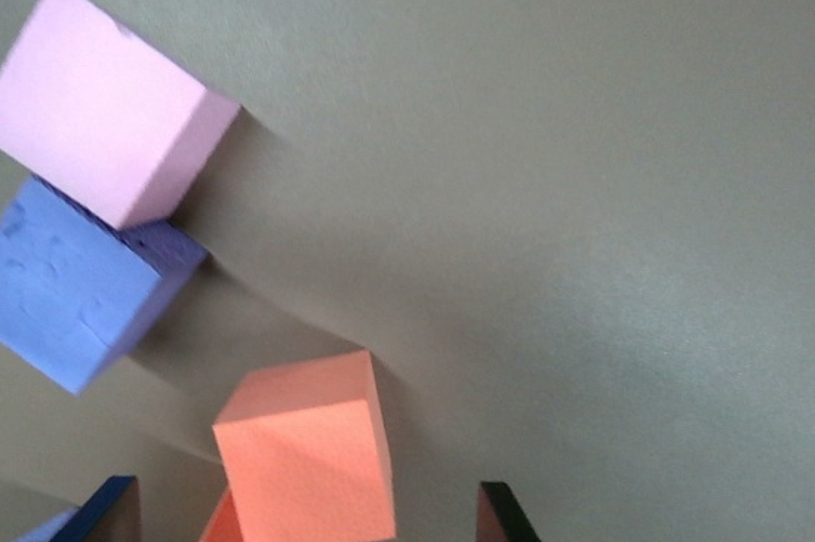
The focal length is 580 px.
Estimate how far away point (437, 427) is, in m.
0.28
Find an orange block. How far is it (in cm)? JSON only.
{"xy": [300, 428], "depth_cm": 21.6}
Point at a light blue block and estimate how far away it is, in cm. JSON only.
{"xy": [68, 290], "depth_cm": 21.1}
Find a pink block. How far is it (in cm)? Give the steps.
Pixel: (95, 110)
Edge pixels: (52, 183), (147, 45)
Size in pixels = √((147 − 52)² + (183 − 45)²) = 168 px
Real size ≈ 5.9 cm
Depth = focal length × real size / size in pixels = 580 × 5.9 / 168 = 20.4 cm
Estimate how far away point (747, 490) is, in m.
0.28
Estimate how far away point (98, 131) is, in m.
0.20
